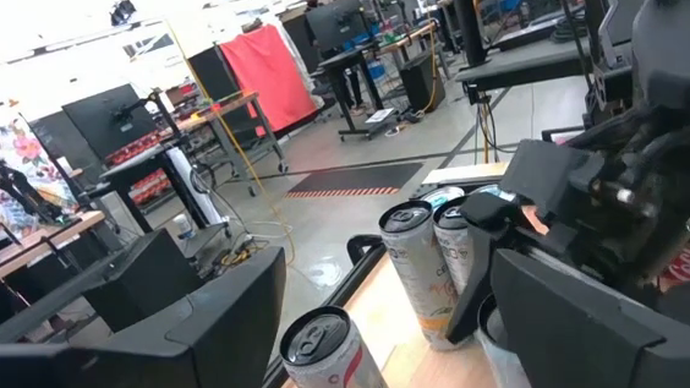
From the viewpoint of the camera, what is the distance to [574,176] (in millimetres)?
184

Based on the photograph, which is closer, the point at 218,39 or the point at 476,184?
the point at 476,184

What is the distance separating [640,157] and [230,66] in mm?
5485

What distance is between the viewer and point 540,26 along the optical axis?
1067 millimetres

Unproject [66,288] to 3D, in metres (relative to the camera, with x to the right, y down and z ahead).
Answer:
(-1.692, 0.573, 2.423)

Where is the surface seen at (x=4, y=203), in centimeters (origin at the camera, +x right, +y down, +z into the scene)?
(-223.2, 6.4, 262.1)

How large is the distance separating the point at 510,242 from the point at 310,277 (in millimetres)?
2263

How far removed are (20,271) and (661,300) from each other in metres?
3.203

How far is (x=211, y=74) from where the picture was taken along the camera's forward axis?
4953 millimetres

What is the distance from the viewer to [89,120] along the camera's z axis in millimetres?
2820

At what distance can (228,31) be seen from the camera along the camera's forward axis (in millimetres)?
5415

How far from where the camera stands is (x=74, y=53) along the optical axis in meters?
4.492

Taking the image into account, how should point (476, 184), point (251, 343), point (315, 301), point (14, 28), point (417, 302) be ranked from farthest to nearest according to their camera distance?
point (14, 28)
point (315, 301)
point (476, 184)
point (417, 302)
point (251, 343)

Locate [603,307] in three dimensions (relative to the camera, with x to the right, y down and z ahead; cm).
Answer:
(4.6, 2.0, 6.9)

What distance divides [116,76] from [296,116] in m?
2.279

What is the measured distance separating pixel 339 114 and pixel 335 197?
278.5 cm

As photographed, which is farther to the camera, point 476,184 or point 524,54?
point 524,54

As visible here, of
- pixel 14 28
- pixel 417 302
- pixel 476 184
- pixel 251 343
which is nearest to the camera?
pixel 251 343

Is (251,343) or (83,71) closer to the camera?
(251,343)

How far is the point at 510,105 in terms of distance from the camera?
11.510ft

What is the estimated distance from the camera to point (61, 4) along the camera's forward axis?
4.414m

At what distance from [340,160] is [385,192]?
1.217 metres

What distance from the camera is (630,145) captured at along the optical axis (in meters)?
0.208
